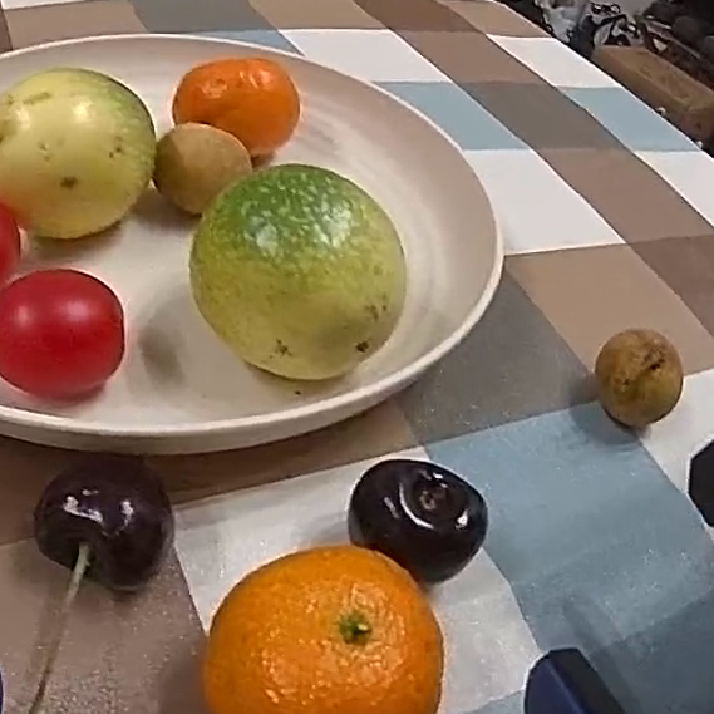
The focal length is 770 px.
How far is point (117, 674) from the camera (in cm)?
14.2
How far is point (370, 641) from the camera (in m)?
0.116
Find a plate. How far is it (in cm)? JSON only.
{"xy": [178, 395], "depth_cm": 18.4}
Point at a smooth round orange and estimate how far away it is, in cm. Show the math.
Pixel: (325, 644)
Opposite edges: (205, 653), (442, 672)
Size in the image = sqrt((442 - 205)^2 + (672 - 653)^2) = 238 px
Real size ≈ 3.9 cm
Distance from the camera = focal length * real size / size in the image = 770 * 3.9 / 238 = 12.6 cm
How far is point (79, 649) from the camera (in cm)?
14.4
